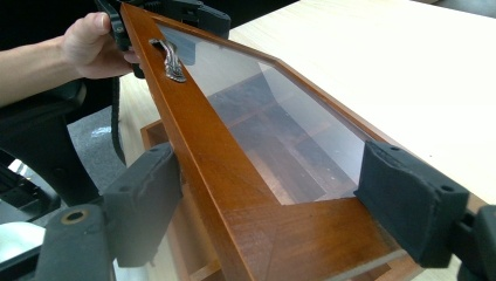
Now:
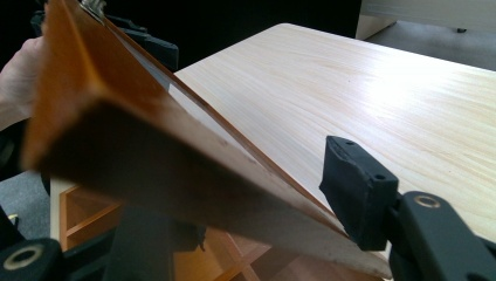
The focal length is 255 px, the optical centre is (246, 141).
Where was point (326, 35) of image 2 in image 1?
out of view
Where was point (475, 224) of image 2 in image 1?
out of view
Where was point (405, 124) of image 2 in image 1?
[483, 90]
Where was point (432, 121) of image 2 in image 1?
out of view
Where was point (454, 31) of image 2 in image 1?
out of view
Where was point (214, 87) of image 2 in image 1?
[271, 46]
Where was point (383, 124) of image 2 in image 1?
[457, 89]
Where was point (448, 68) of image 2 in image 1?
out of view
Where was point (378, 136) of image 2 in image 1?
[451, 100]
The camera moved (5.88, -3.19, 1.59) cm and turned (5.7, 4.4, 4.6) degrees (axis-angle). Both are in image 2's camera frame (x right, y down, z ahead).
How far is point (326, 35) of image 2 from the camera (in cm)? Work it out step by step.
Match in image 1: out of view, so can't triangulate
Depth by eye: about 56.2 cm
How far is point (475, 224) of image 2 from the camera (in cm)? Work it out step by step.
Match in image 1: out of view, so can't triangulate
Depth by eye: about 21.8 cm
